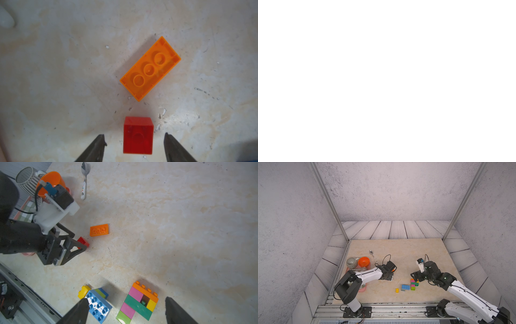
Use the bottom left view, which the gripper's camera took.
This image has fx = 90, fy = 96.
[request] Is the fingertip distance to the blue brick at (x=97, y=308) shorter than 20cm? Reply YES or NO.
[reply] YES
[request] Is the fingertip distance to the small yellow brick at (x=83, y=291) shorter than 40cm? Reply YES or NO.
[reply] YES
